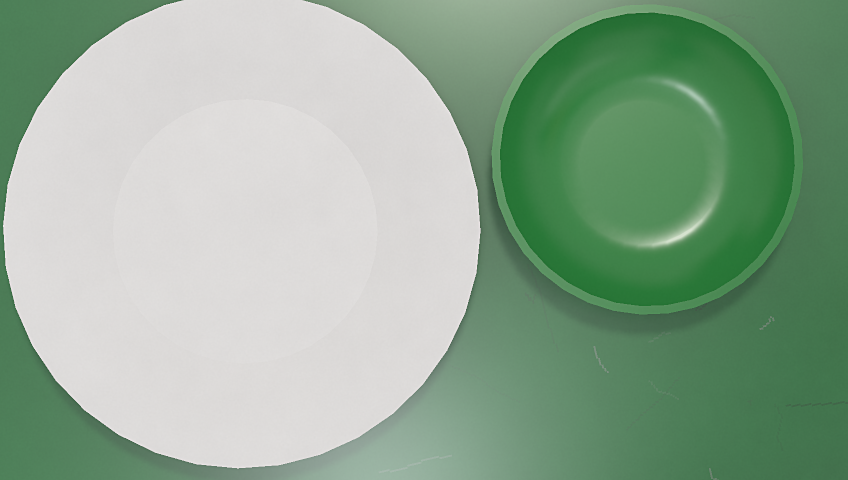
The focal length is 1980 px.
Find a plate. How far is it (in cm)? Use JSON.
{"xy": [241, 230], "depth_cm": 72.8}
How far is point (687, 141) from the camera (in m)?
0.729
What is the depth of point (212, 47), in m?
0.723
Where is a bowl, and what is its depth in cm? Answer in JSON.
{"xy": [647, 159], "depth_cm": 72.9}
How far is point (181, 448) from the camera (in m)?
0.710
